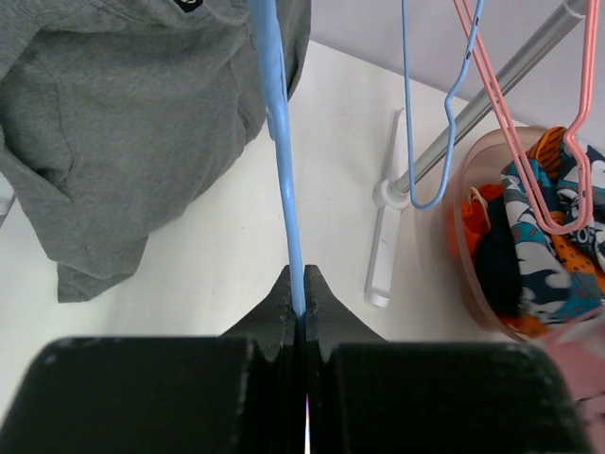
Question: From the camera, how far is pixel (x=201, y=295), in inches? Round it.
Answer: 18in

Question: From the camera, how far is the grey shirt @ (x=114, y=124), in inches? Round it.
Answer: 11in

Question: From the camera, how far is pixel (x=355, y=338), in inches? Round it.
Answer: 3in

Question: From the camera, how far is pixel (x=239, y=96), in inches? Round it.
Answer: 18in

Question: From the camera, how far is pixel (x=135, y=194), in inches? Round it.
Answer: 14in

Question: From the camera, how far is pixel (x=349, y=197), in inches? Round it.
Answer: 23in

